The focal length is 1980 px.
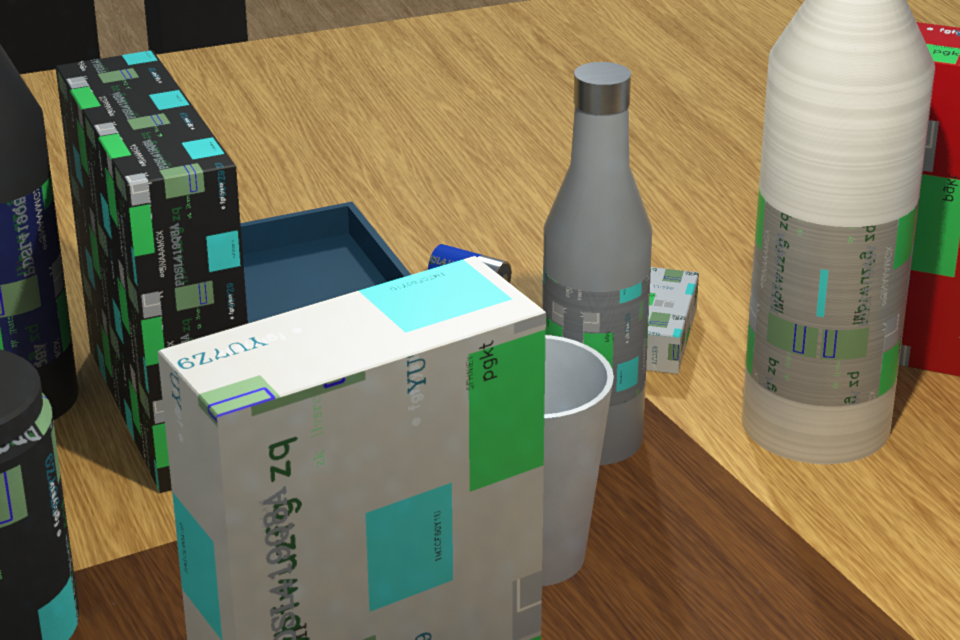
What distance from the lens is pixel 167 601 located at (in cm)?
103.2

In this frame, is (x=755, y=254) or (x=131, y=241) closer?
(x=131, y=241)

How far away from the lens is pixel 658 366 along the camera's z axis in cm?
122.5

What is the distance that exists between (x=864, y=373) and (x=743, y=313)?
18.4 centimetres

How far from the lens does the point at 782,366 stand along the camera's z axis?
1.12 m

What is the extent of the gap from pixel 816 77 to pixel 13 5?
5.701 ft

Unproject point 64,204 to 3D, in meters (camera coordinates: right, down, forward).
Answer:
(-0.299, -0.083, 1.426)

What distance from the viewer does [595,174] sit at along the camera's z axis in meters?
1.06

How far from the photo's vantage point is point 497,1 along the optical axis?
389.6cm

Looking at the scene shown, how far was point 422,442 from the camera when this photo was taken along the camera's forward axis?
2.762 ft

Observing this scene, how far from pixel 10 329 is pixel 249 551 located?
1.239 feet

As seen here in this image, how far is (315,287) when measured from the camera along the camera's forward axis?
4.312 ft

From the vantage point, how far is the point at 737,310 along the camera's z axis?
1292 millimetres

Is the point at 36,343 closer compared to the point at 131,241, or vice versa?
the point at 131,241

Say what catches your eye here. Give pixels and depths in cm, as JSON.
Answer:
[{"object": "box", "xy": [148, 230], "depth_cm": 103.6}]

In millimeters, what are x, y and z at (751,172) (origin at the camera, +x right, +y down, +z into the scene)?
(201, -109, 1465)

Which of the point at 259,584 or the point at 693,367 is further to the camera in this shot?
the point at 693,367

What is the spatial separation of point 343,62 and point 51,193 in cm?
54.5
